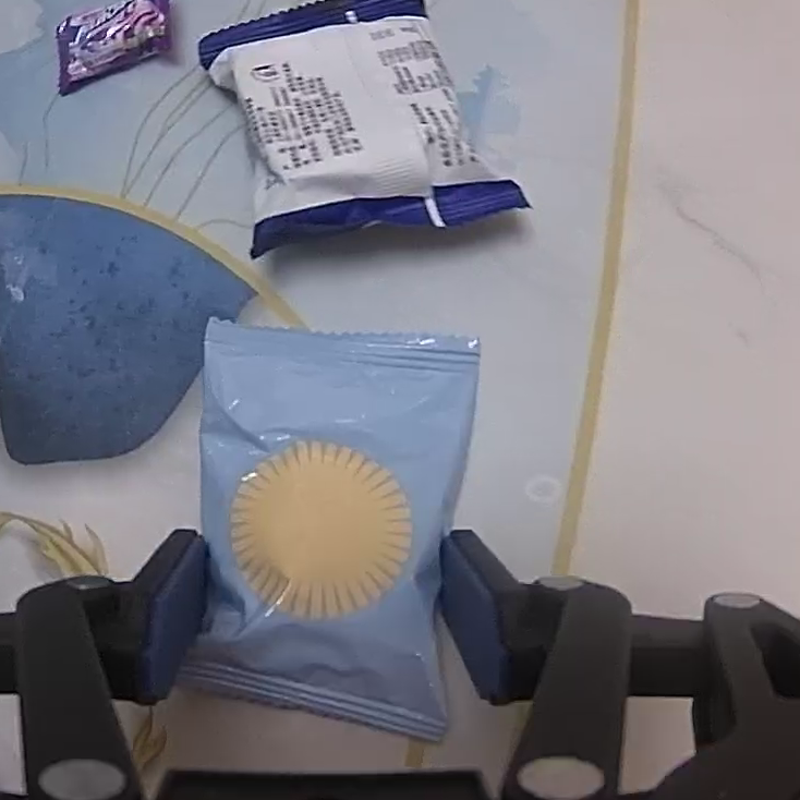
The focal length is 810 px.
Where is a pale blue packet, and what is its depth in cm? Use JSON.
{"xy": [331, 477], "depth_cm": 14.5}
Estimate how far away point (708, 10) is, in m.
0.218
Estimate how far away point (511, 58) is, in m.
0.217
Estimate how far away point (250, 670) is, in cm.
13.9
